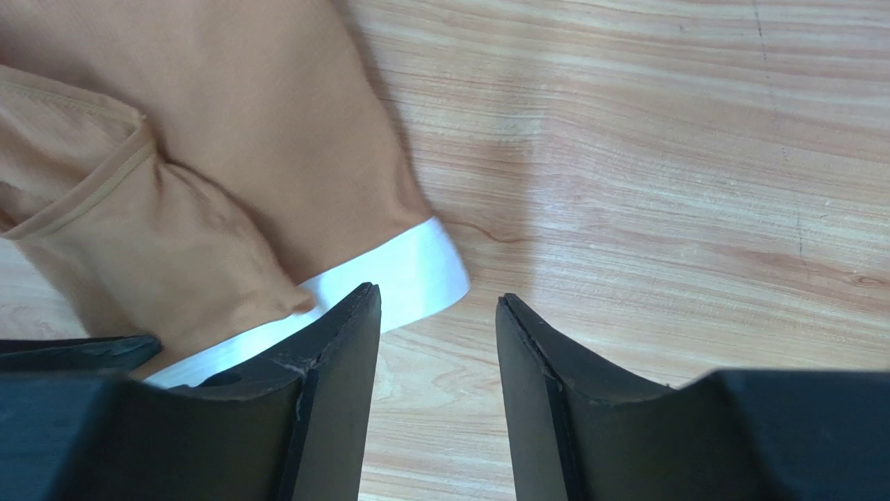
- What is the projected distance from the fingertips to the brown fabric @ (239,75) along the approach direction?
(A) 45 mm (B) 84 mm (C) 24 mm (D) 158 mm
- B
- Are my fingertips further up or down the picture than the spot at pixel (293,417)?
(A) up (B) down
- A
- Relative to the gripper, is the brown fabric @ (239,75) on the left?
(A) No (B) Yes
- B
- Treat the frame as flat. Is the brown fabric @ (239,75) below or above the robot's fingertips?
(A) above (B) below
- A
